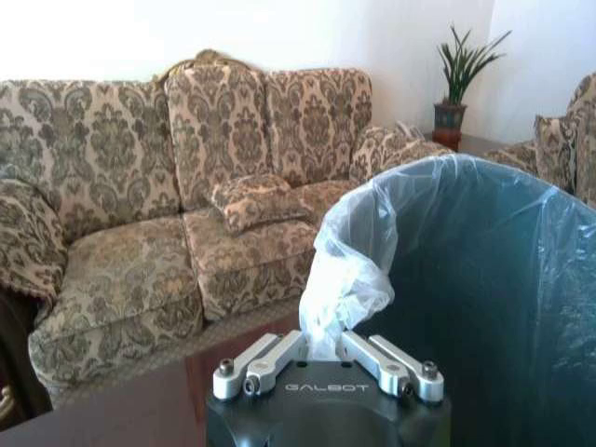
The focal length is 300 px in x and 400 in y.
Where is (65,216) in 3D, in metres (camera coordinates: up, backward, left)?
(0.026, -1.390, 1.093)

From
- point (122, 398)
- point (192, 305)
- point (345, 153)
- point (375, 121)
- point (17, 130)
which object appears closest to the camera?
point (122, 398)

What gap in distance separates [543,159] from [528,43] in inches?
65.84

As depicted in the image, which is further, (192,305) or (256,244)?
(256,244)

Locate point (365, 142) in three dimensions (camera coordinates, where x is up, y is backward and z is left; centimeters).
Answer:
(40.4, -197.5, -41.5)

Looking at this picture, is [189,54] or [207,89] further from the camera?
[189,54]

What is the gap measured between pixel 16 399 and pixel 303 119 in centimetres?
156.6

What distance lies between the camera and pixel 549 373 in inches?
9.77

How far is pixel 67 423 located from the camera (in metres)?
0.657

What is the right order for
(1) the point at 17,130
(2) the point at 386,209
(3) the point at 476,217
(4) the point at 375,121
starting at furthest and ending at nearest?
(4) the point at 375,121, (1) the point at 17,130, (3) the point at 476,217, (2) the point at 386,209

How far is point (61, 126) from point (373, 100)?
6.655 feet

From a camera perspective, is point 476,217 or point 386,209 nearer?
point 386,209

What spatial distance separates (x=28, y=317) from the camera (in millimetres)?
987

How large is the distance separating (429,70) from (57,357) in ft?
9.343

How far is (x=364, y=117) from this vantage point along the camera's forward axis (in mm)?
2035

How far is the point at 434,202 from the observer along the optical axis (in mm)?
250

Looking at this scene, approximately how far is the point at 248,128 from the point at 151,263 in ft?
2.607

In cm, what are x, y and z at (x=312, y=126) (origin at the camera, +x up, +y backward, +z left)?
(45.6, -187.1, -6.5)

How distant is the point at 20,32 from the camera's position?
4.724 ft

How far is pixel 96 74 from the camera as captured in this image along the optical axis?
1.608 metres

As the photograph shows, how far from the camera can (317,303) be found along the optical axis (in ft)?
0.633

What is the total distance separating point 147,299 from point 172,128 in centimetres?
76.9

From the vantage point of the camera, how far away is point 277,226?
1.408 metres
